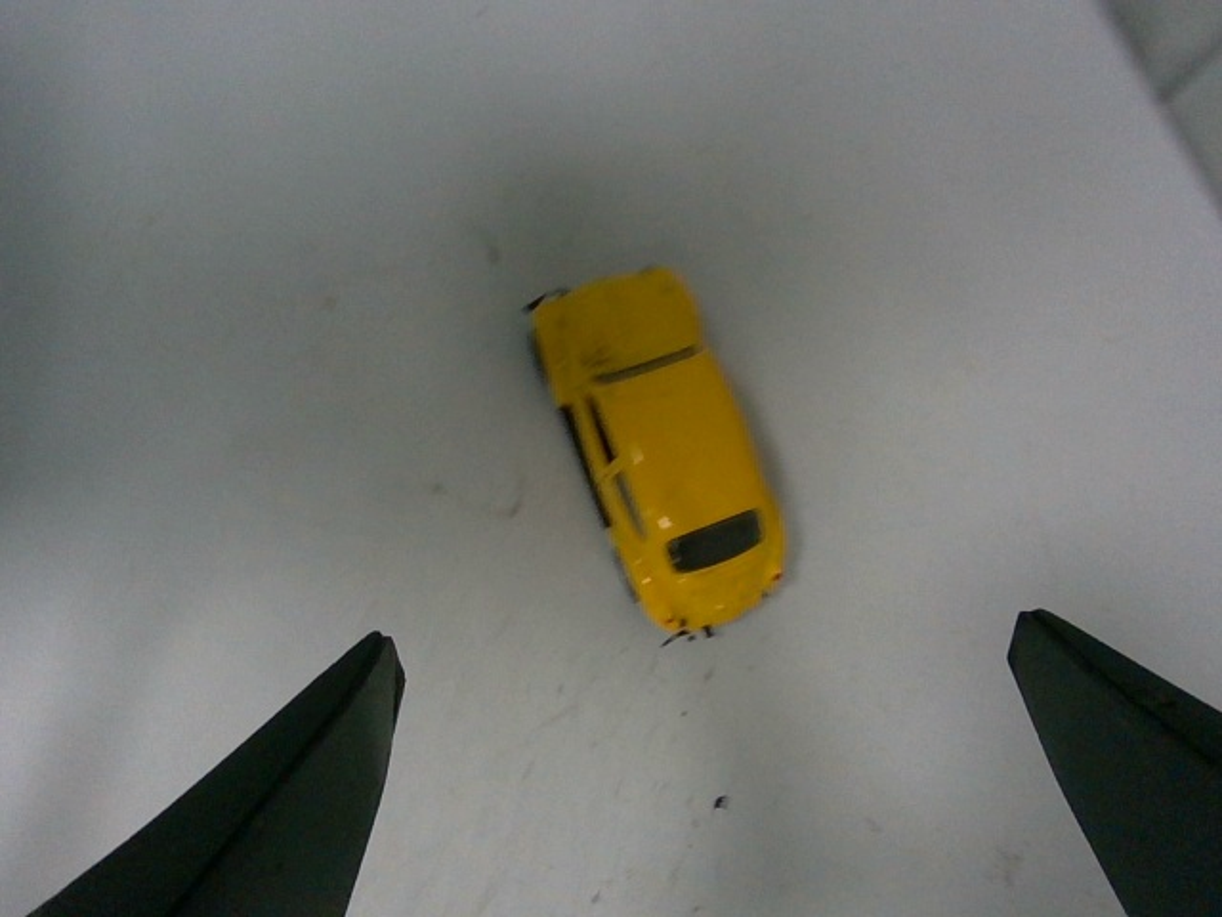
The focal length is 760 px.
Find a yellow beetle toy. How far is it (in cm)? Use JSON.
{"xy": [659, 449], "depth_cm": 19.4}
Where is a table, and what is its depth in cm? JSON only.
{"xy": [231, 230], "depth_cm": 23.4}
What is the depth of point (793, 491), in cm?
23.4
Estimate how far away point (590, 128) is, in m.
0.26
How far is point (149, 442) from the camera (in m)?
0.21
